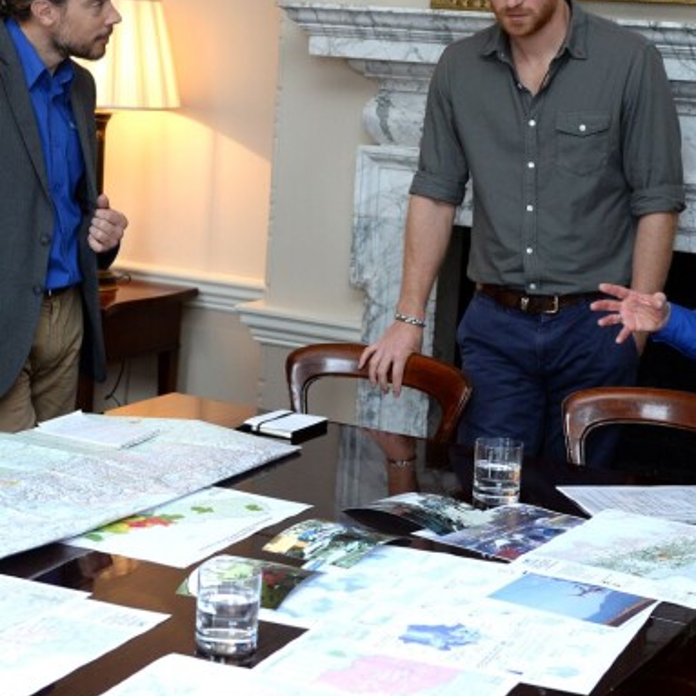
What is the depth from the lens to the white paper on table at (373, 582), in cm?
207.4
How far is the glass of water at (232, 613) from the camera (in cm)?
178.4
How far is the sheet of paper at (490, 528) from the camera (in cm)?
236.9
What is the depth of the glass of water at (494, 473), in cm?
259.4
